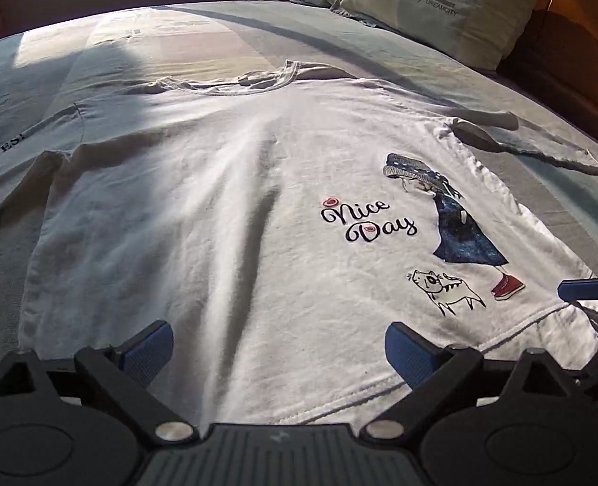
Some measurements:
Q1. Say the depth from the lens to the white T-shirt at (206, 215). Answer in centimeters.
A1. Roughly 26.4 centimeters

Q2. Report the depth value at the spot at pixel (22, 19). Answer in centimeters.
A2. Roughly 146.5 centimeters

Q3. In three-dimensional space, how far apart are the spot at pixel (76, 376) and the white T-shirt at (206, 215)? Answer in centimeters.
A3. Roughly 19.3 centimeters

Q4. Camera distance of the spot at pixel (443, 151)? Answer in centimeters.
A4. Roughly 38.5 centimeters

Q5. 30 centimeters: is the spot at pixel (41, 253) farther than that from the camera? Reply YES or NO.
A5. NO

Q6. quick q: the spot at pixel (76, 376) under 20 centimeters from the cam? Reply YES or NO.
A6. YES

